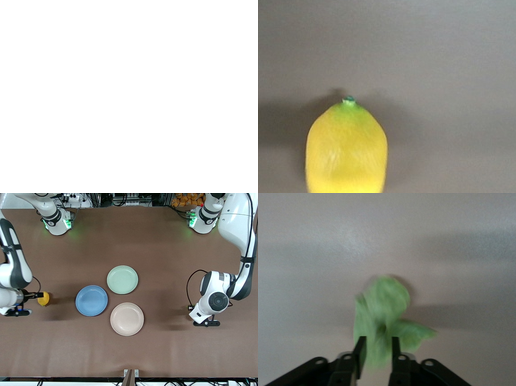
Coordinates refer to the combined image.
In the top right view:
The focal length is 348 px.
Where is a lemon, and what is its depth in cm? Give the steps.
Location: (345, 156)
Opposite edges: (305, 156), (387, 156)
Span in pixels = 387 - 305 = 82 px
Actual span: about 5.9 cm
Depth = focal length * actual span / span in pixels = 348 * 5.9 / 82 = 25.0 cm
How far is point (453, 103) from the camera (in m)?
0.285
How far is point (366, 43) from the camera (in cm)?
26.3
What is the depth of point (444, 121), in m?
0.292
